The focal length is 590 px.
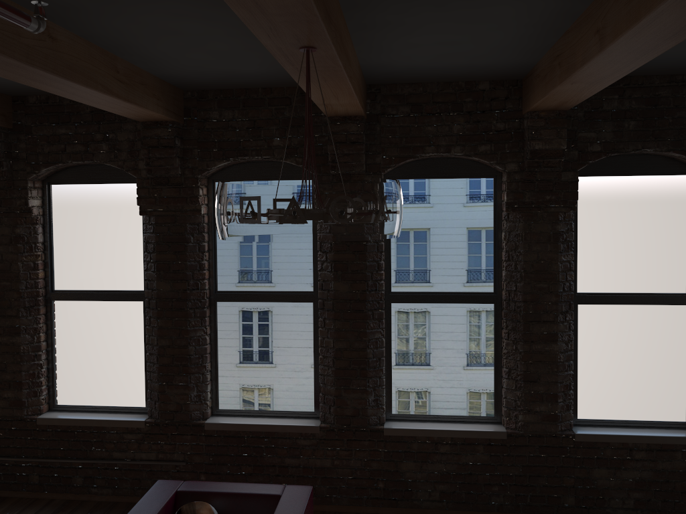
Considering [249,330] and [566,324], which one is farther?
[249,330]

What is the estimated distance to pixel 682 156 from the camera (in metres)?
4.39

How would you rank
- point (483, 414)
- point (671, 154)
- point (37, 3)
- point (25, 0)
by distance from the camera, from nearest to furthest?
point (37, 3) → point (25, 0) → point (671, 154) → point (483, 414)

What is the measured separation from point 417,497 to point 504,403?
3.33 ft

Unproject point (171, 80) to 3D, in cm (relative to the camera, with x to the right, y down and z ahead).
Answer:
(-127, -110, 438)

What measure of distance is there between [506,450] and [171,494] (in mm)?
2508

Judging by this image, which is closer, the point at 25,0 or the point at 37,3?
the point at 37,3

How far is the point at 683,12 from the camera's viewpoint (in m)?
2.12

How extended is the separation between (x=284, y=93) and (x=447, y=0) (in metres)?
2.14

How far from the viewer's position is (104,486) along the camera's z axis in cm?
500

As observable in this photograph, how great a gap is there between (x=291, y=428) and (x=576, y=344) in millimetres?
2367

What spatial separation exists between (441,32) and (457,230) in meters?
1.93

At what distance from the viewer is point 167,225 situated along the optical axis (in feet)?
15.9

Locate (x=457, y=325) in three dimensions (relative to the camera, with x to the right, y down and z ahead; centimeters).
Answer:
(93, 78, 479)

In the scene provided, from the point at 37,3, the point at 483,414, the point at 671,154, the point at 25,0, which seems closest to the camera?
the point at 37,3

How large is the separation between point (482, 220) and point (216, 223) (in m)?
2.84

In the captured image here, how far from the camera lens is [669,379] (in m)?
4.63

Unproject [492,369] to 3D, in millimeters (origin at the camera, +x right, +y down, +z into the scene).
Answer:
(1205, 1123, 4775)

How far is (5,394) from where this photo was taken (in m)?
5.05

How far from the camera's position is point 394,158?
15.0 ft

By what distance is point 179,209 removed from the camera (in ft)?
15.9

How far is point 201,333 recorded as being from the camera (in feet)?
16.1
